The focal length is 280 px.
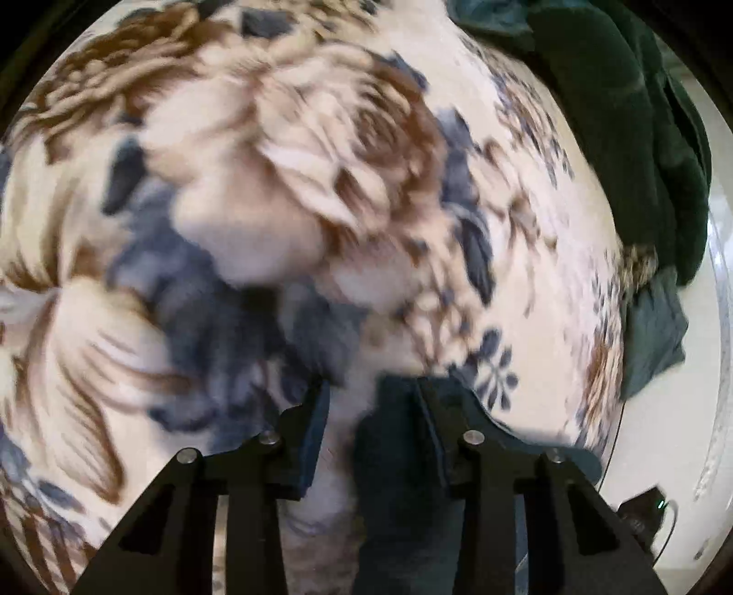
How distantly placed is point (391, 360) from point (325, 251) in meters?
0.061

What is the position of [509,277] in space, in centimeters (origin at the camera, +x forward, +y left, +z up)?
(18.5, -10.2, 2.2)

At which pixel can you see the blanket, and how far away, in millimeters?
[275,206], 112 millimeters

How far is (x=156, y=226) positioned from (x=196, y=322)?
0.045 meters

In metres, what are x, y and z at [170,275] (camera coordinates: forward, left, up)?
(0.091, 0.079, 0.013)

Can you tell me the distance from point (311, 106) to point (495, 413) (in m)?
0.224

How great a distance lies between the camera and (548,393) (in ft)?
0.683

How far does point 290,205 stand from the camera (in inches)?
4.53

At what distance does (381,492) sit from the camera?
118mm

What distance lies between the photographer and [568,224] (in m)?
0.253

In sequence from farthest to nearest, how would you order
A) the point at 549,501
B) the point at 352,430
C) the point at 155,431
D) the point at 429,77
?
the point at 429,77
the point at 352,430
the point at 155,431
the point at 549,501

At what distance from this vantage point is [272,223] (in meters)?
0.111

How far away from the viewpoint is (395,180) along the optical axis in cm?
14.3

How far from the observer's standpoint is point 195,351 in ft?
0.312

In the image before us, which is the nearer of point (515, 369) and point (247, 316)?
point (247, 316)

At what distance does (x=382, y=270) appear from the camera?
134 mm

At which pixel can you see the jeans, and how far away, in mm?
(394, 481), 119 mm

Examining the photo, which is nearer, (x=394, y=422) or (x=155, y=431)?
(x=155, y=431)

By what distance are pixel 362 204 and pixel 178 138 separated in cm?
9.9

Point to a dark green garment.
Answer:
(632,137)
